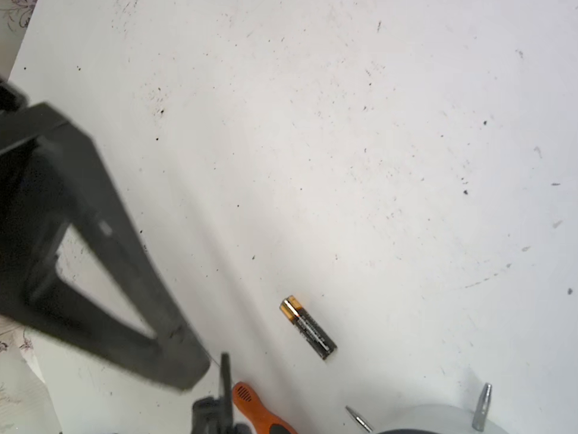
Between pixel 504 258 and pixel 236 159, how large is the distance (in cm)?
20.2

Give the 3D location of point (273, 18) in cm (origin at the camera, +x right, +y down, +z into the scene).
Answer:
(-1.5, -14.5, 31.4)

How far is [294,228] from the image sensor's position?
0.317 meters

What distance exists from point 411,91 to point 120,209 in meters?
0.212

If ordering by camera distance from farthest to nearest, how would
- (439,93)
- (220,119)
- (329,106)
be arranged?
(220,119) → (329,106) → (439,93)

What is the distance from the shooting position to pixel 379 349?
290 millimetres

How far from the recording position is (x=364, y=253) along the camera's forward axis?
11.45 inches

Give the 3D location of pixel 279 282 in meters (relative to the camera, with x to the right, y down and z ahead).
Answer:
(-0.011, 0.050, 0.327)

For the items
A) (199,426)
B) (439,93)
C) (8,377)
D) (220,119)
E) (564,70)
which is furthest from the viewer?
(8,377)

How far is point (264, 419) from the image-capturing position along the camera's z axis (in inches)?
12.35

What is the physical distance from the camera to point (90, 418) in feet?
1.604

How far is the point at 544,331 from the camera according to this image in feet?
0.799

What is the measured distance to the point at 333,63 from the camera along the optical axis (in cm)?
29.3

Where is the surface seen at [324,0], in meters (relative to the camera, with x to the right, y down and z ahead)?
(0.023, -0.144, 0.293)

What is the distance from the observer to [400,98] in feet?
0.893

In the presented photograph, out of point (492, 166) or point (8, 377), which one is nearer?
point (492, 166)

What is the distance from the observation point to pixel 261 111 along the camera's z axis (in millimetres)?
325

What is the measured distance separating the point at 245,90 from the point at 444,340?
0.737 ft

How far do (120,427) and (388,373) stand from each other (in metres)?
0.345

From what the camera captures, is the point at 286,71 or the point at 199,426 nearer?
the point at 199,426

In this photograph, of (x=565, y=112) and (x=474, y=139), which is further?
(x=474, y=139)

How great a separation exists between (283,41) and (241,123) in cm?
6.9
